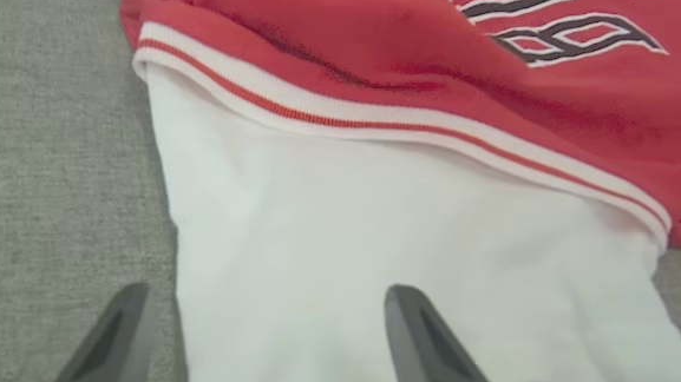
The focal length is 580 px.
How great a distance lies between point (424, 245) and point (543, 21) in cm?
12.4

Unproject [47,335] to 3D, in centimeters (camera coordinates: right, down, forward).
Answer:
(-6.3, 3.1, 11.3)

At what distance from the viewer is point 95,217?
138 millimetres

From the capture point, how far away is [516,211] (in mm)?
163

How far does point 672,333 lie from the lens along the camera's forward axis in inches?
5.61

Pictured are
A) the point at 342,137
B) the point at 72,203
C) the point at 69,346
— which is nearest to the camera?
the point at 69,346

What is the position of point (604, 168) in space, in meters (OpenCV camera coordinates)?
(0.077, -0.006, 0.183)

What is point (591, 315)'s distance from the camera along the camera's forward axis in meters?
0.14

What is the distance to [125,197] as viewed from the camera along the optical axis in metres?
0.14

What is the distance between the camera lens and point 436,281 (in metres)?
0.14

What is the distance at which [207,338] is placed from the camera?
11.8 centimetres

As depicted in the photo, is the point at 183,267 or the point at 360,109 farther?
the point at 360,109

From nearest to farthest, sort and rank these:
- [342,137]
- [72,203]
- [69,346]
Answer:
[69,346], [72,203], [342,137]

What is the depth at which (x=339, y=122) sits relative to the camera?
0.17m

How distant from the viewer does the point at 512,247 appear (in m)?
0.15

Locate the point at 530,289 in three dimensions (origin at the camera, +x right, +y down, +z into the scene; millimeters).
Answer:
(46, 24, 145)

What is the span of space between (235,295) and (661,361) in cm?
9.8

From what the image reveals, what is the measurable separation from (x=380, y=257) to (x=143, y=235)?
0.06 m

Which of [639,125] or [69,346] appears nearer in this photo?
[69,346]

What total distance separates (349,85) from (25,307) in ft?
0.38

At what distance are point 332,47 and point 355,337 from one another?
95mm

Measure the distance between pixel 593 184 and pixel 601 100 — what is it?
38mm
